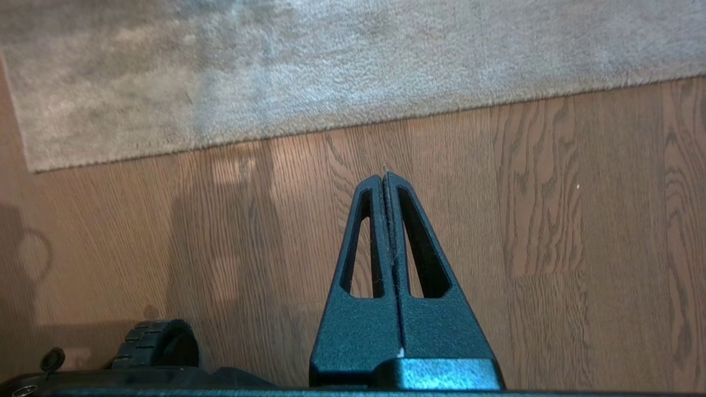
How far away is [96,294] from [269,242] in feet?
1.02

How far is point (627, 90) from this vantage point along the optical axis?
0.52 meters

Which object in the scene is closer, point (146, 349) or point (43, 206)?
point (146, 349)

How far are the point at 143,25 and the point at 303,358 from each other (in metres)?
0.58

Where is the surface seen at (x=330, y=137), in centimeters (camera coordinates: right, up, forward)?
(-3.8, 9.9, 54.7)

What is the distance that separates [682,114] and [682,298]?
0.28m

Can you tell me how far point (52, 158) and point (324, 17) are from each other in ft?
1.58

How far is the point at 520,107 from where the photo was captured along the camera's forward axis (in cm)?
52.8

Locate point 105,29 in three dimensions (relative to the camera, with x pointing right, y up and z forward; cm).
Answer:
(-37.7, 26.0, 53.2)

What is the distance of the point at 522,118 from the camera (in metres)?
0.53

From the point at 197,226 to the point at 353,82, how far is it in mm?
337

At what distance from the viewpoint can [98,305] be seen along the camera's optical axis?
1.953ft

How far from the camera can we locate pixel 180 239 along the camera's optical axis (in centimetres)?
57.6

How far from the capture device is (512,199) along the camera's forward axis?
21.36 inches

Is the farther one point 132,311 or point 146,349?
point 132,311

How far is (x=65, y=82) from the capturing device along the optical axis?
0.54 meters

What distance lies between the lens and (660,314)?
1.819ft

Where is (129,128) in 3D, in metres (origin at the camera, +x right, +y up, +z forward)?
(-0.349, 0.113, 0.548)

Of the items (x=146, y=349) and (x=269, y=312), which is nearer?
(x=146, y=349)

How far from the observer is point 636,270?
1.802ft

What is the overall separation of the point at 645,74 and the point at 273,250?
2.021 feet
